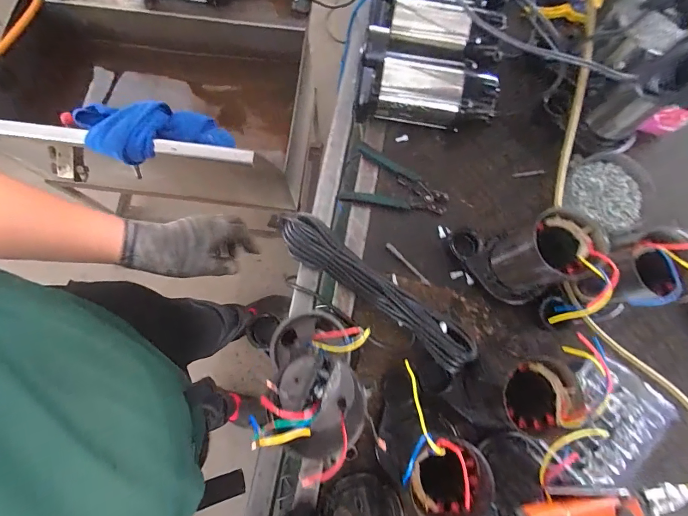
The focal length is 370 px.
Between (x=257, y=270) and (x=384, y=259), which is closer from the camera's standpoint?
(x=384, y=259)

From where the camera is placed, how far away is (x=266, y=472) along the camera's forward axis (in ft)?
1.820

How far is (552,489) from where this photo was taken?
382mm

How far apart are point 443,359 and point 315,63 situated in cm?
156.1

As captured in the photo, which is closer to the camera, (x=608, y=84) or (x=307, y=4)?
(x=608, y=84)

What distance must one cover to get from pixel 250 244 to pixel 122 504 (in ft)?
1.068

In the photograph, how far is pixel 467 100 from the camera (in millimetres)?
598

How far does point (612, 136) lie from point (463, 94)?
0.893 ft

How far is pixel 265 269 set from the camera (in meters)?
1.436

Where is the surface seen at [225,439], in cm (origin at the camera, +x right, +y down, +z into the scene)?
(-39.3, 60.4, 121.5)

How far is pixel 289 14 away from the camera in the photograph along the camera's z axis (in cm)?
86.9

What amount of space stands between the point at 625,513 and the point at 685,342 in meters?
0.389

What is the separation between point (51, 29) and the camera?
93.1cm

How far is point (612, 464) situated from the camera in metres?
0.543

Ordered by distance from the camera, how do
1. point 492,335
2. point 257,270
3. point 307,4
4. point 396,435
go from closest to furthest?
point 396,435 → point 492,335 → point 307,4 → point 257,270

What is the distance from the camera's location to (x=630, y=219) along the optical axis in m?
0.617

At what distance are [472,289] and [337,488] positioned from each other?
37.2 centimetres

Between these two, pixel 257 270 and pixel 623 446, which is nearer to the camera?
pixel 623 446

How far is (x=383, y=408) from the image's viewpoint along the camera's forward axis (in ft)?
1.841

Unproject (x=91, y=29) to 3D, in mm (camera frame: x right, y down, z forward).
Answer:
(-647, -585, 938)

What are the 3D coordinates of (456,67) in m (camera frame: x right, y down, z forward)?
(0.188, -0.318, 0.610)

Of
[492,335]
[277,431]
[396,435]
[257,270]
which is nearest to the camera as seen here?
[277,431]

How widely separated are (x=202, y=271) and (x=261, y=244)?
3.161 ft
